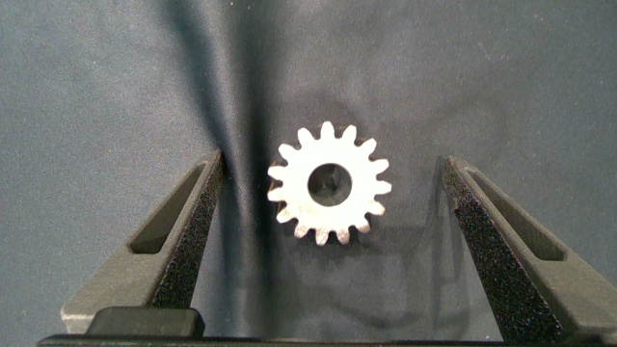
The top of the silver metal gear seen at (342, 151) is 27mm above the work surface.
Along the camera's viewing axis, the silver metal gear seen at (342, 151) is 103mm out.
